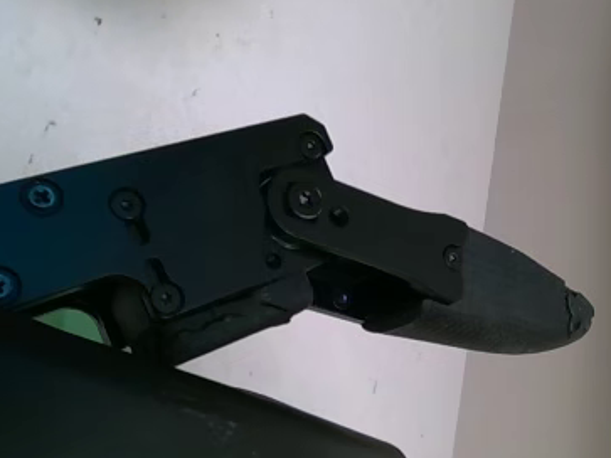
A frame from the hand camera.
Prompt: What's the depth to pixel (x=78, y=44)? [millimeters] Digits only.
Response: 260

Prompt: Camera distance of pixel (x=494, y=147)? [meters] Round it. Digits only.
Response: 0.76

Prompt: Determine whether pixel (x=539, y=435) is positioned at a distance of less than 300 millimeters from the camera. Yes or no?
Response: No

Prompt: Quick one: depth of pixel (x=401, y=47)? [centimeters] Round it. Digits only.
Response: 52

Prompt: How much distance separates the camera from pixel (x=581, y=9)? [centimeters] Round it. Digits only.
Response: 79

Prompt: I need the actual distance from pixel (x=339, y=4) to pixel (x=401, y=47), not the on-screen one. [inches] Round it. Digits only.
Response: 4

